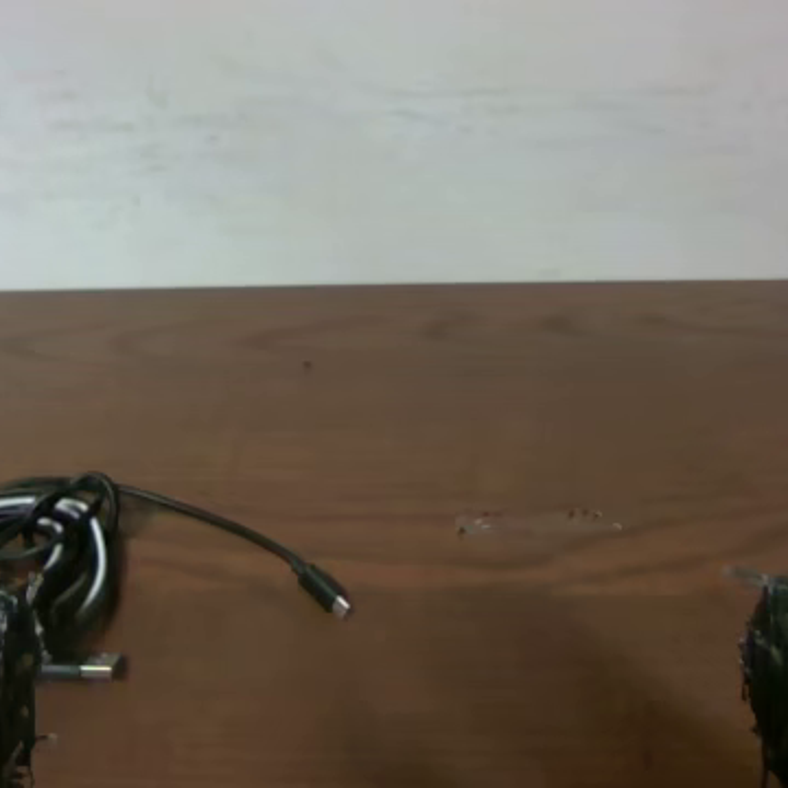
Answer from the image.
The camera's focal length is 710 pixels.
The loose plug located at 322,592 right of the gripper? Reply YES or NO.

NO.

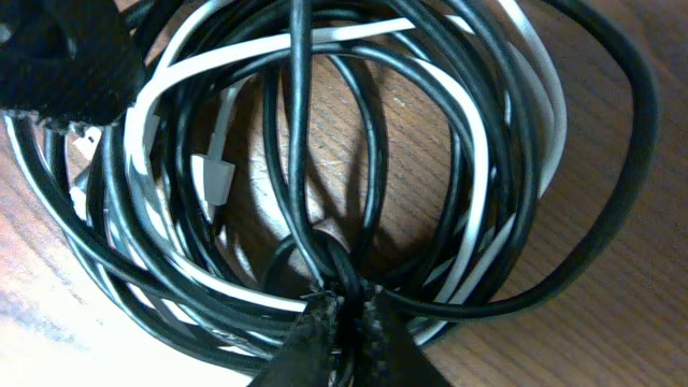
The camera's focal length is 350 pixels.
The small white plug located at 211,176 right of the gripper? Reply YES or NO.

NO.

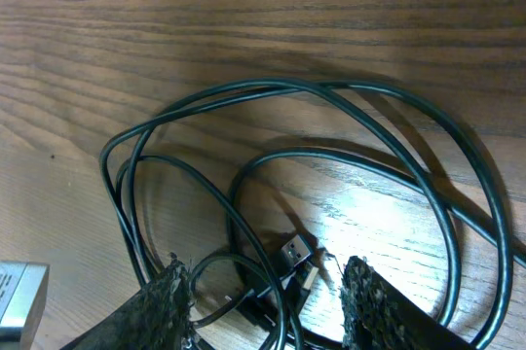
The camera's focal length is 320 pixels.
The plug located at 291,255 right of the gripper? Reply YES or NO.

YES.

